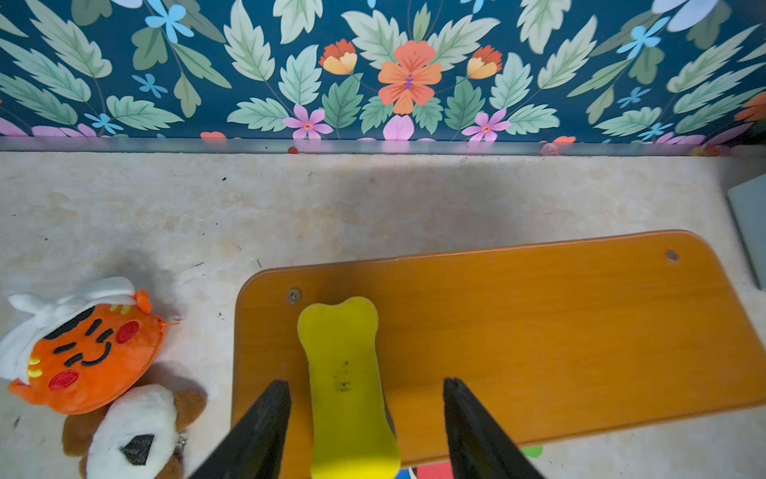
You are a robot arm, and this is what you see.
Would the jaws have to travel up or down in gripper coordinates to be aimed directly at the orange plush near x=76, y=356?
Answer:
For pointing at the orange plush near x=76, y=356, the required vertical shift in the tool frame is down.
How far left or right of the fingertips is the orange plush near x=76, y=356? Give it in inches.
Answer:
Around 9.0 inches to the left.
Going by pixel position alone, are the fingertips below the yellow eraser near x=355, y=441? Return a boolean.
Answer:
False.
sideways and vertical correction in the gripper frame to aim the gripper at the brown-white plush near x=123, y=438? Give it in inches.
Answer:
Go 7.6 inches to the left and 5.3 inches down.
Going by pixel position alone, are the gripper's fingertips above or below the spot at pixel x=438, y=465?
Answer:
The gripper's fingertips appear above the spot at pixel x=438, y=465 in the image.
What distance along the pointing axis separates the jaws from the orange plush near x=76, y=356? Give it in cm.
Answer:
8.4 centimeters along the approach axis.
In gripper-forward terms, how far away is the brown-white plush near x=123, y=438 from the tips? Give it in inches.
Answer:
Estimated 2.3 inches.
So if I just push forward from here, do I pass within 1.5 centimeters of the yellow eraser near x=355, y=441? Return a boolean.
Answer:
false
